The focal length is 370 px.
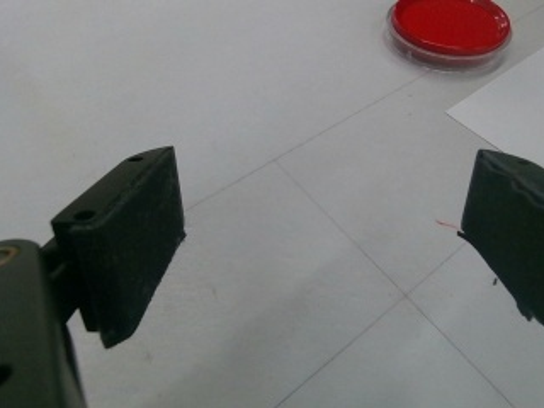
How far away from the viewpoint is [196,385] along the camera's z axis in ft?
0.439

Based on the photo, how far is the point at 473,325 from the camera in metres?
0.138

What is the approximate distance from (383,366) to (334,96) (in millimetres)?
150

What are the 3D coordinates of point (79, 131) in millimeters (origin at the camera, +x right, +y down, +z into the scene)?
(-106, -40, 211)

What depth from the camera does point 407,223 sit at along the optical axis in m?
0.166

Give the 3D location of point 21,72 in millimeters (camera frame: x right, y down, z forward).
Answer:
(-158, -84, 245)

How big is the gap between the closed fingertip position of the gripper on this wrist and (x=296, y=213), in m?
0.066

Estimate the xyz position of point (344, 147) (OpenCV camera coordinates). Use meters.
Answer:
(0.039, -0.030, 0.195)

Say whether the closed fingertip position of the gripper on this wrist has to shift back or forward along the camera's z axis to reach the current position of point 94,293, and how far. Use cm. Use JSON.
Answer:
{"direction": "back", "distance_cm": 3.3}

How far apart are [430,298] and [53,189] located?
18.3cm

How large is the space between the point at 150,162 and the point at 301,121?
12.9 centimetres

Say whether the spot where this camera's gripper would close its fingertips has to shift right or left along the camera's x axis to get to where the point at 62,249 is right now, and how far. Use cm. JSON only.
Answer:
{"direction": "left", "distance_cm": 5.2}

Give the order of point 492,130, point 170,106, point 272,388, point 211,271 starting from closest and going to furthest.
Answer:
point 272,388
point 211,271
point 492,130
point 170,106

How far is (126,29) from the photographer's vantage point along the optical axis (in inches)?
10.59

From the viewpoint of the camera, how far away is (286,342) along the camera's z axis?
0.140 m

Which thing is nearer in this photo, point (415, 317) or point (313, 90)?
point (415, 317)

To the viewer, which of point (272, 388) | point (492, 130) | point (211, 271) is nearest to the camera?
point (272, 388)

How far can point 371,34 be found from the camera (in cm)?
25.2

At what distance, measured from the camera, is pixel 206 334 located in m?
0.144

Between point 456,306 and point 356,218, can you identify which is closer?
point 456,306

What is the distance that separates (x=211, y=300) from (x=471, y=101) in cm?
18.3

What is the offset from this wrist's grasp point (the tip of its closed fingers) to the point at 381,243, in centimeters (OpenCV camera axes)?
(3.6, 2.2, 5.4)

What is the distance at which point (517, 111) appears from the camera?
0.664ft

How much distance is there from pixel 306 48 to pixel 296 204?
0.416ft

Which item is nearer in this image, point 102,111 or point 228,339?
point 228,339

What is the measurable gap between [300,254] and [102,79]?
17.2 centimetres

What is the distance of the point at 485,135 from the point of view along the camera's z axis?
0.193 metres
